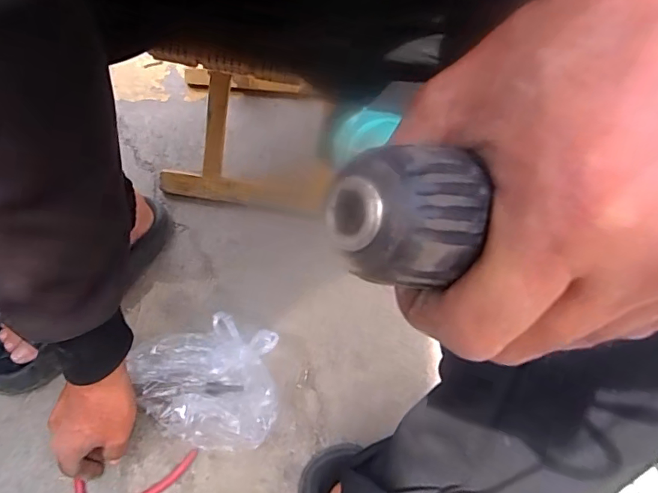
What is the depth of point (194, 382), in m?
0.514
